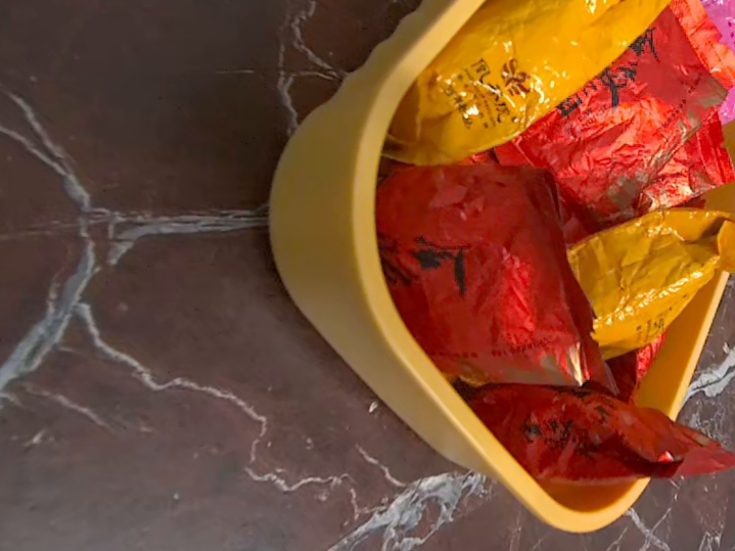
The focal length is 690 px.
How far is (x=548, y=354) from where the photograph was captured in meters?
0.163

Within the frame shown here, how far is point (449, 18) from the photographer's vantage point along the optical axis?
6.98 inches

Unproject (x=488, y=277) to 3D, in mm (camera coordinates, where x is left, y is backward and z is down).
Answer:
(-29, -165, 1)

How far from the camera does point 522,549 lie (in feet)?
0.964

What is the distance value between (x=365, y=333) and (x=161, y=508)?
7.1cm

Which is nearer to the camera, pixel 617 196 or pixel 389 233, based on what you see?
pixel 389 233

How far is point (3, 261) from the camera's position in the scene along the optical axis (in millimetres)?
192

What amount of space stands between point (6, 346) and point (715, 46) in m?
0.212

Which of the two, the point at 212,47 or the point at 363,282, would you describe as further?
the point at 212,47

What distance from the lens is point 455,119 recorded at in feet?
0.613

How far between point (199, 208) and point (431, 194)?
7.2 cm

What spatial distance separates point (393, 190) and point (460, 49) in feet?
0.131

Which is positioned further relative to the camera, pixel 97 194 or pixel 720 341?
pixel 720 341

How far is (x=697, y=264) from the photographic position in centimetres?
20.1

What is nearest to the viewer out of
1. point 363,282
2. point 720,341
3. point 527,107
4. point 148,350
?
point 363,282

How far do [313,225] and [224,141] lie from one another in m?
0.047

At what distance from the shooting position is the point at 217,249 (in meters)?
0.219

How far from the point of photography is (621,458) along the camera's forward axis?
0.175m

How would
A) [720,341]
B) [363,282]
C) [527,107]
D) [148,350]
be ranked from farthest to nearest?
[720,341]
[148,350]
[527,107]
[363,282]

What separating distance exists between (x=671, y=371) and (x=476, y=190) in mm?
134

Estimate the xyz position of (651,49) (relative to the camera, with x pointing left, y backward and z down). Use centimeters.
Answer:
(-9.1, -20.6, -6.9)

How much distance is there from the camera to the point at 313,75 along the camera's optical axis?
23.2 cm

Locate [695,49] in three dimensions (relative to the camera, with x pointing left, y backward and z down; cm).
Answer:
(-10.9, -20.9, -7.2)
